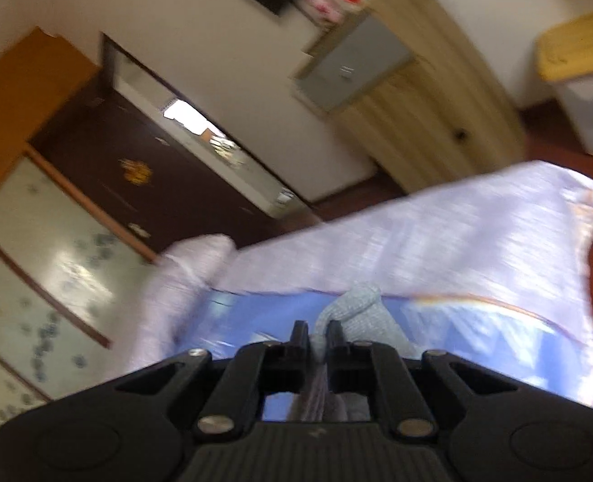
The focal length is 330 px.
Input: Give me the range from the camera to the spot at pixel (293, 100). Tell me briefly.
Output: The spot at pixel (293, 100) appears at a camera distance of 5.1 feet.
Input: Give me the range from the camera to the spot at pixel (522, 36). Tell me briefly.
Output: The spot at pixel (522, 36) appears at a camera distance of 2.4 feet.
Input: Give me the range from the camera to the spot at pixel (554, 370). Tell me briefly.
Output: The spot at pixel (554, 370) appears at a camera distance of 0.6 feet.
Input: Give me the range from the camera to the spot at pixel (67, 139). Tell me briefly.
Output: The spot at pixel (67, 139) appears at a camera distance of 6.9 feet.
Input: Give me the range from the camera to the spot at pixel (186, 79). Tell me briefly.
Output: The spot at pixel (186, 79) appears at a camera distance of 5.8 feet.
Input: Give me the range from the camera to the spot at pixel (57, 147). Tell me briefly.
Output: The spot at pixel (57, 147) appears at a camera distance of 6.7 feet.
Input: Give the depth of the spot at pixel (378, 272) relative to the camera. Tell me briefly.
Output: The spot at pixel (378, 272) lies at roughly 1.3 feet from the camera.
